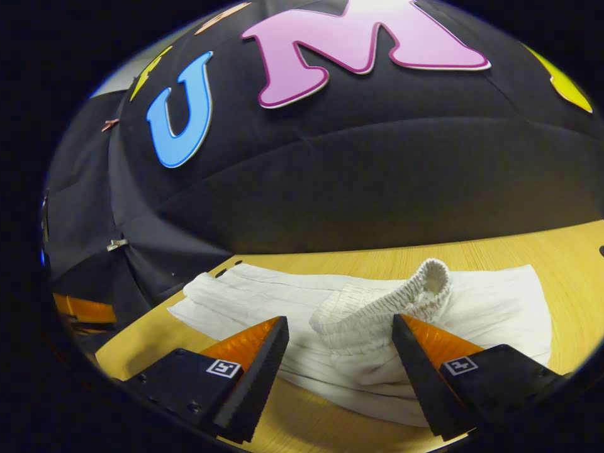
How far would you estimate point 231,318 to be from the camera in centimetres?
29.4

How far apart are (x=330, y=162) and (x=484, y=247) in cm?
31.0

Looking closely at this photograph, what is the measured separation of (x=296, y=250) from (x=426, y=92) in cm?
44.2

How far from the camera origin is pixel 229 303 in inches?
13.38

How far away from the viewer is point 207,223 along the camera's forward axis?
22.20 inches

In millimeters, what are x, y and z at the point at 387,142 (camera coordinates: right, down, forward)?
(117, -139, 247)

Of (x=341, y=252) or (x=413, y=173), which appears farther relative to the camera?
(x=341, y=252)

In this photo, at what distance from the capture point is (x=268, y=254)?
0.531m

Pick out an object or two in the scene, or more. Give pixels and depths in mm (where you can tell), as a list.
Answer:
- worktop (565, 252)
- trousers (282, 296): 315 mm
- waist (396, 299)

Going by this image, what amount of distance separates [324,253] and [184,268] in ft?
2.232

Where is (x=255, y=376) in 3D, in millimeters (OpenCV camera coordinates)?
(-26, 79, 68)

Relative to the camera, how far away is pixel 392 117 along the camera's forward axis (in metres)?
0.220

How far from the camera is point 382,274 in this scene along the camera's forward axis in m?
0.289

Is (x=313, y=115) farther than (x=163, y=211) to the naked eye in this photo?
No

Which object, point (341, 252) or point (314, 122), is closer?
point (314, 122)

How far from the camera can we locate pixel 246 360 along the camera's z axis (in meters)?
0.083

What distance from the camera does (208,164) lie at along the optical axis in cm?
41.8

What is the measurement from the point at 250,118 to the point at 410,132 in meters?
0.272
